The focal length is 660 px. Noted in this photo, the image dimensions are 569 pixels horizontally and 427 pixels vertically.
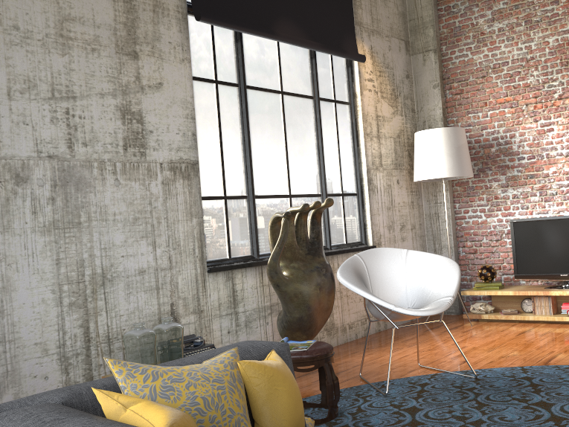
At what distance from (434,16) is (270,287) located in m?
4.29

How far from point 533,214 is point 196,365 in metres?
6.33

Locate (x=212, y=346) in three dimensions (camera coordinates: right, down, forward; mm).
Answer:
(-533, 986, 4940)

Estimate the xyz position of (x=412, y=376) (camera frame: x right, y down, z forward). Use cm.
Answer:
(102, 130, 522)

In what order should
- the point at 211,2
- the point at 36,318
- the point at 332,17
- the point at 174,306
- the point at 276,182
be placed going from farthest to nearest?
the point at 332,17
the point at 276,182
the point at 211,2
the point at 174,306
the point at 36,318

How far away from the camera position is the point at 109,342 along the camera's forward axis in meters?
4.80

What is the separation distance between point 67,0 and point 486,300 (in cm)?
577

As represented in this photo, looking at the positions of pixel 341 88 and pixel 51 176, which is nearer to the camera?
pixel 51 176

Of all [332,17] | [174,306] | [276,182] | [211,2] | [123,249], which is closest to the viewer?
[123,249]

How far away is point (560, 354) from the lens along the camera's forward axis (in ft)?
18.0

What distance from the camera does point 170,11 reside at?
5.45 meters

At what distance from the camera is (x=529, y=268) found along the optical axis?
726cm

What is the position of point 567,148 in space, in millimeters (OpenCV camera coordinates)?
(3193, -736, 7280)

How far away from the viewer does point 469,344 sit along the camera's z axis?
6.24 m

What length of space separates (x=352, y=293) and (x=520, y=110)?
2.96 m

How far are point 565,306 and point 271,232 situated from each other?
11.1 ft

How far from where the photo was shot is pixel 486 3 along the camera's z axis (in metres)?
7.84

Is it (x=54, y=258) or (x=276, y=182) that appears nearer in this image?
(x=54, y=258)

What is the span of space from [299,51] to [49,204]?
3323 millimetres

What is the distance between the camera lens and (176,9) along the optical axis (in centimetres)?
550

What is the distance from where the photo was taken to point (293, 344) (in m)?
4.43

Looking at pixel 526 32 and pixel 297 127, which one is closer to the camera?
pixel 297 127

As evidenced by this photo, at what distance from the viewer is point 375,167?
7.61 m
